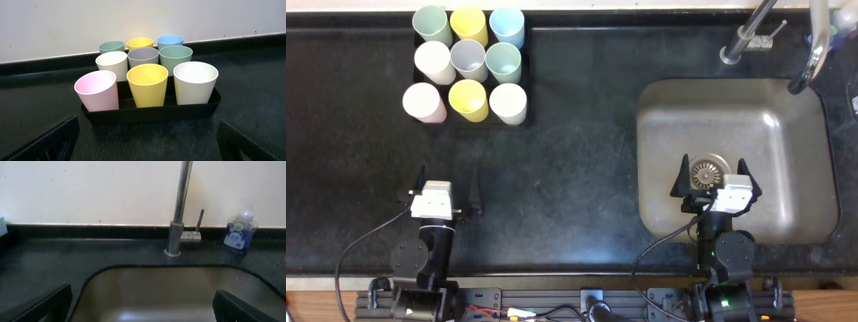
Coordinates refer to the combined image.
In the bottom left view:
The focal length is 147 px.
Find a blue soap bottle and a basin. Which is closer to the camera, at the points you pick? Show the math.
Blue soap bottle: pixel (240, 232), depth ≈ 36.6 cm
Basin: pixel (179, 290), depth ≈ 29.4 cm
Compare the depths: 29.4 < 36.6
Answer: basin
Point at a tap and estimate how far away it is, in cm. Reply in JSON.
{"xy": [181, 210], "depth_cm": 34.0}
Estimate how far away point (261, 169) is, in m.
0.410
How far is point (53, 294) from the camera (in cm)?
8.0
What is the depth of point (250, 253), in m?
0.393
